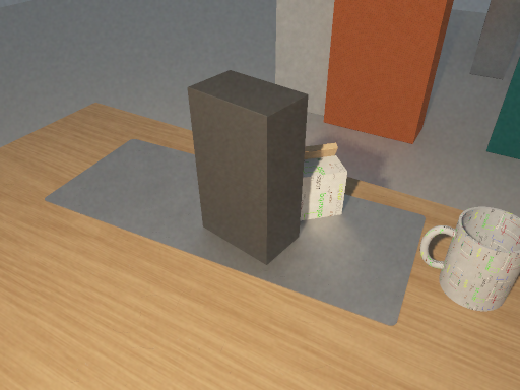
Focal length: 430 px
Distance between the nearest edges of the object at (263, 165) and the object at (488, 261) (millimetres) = 161
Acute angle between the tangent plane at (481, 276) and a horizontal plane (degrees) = 90
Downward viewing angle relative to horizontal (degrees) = 37
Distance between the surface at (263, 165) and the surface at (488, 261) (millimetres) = 271
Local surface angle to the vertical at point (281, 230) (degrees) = 0
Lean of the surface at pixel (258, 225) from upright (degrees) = 0
